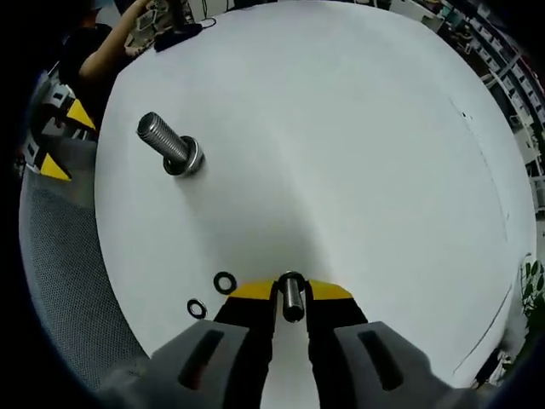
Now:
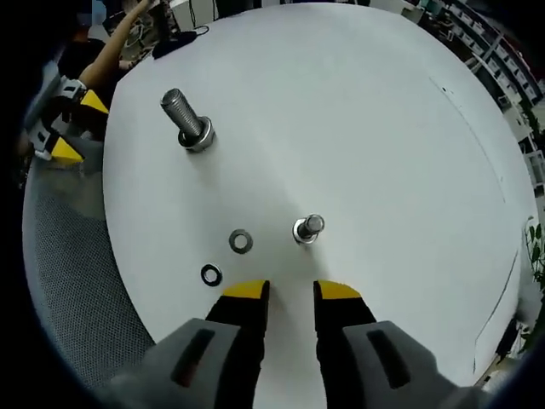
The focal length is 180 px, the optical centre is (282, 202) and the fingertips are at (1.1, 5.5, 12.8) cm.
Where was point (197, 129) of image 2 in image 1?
[182, 154]
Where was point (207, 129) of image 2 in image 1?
[194, 153]
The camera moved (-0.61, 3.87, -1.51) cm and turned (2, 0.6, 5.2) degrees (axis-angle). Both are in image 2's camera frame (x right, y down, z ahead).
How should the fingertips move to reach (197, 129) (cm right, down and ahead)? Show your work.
Match in image 1: (182, 154)
Lens distortion: too large to triangulate
Estimated depth ≈ 13.8 cm
Right of the camera ≈ -7.7 cm
Down from the camera ≈ -6.6 cm
Offset = (right, down, depth) − fingertips = (-7.7, -6.6, 13.8) − (1.1, 5.5, 12.8) = (-8.8, -12.1, 1.0) cm
Would the fingertips close on that exact spot? no
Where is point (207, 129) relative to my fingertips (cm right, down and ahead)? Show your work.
Match in image 1: (194, 153)
Lens distortion: too large to triangulate
Estimated depth ≈ 14.6 cm
Right of the camera ≈ -7.0 cm
Down from the camera ≈ -6.8 cm
Offset = (right, down, depth) − fingertips = (-7.0, -6.8, 14.6) − (1.1, 5.5, 12.8) = (-8.1, -12.3, 1.8) cm
Would the fingertips close on that exact spot? no
